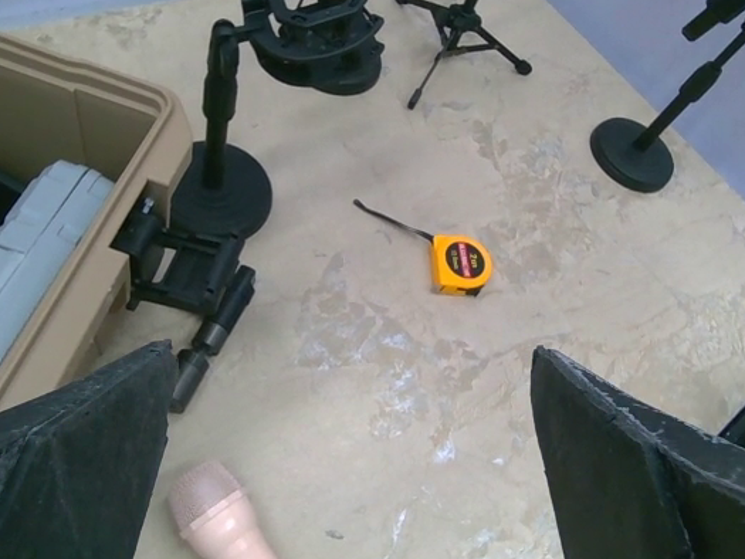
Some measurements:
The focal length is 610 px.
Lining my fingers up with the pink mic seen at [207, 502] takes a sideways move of 11 cm left.
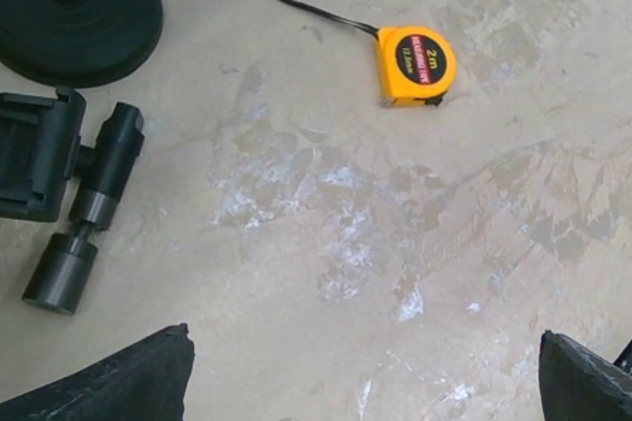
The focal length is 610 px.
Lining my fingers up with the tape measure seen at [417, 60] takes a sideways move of 2 cm right.
